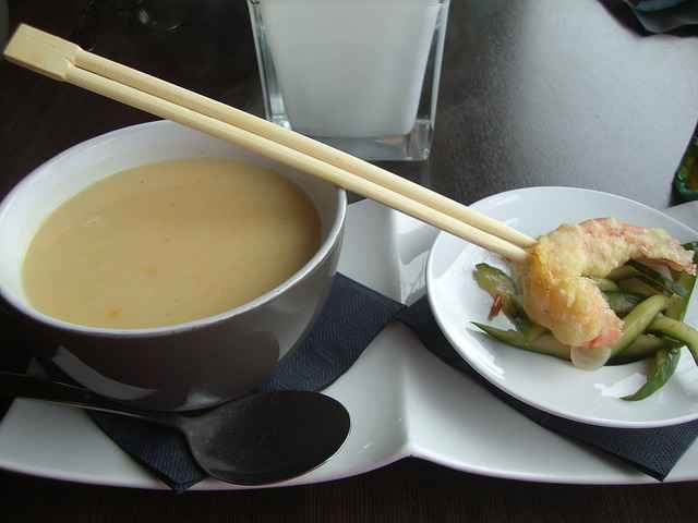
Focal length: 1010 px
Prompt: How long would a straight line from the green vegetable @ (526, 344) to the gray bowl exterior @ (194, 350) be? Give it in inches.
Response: about 5.1 inches

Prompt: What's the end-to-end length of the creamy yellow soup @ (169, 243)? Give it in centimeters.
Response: about 11.2 centimeters

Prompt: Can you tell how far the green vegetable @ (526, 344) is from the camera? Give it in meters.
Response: about 0.386 meters

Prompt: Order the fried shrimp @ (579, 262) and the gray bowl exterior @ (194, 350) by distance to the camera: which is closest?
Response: the gray bowl exterior

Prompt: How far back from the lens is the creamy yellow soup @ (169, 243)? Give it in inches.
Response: about 14.8 inches

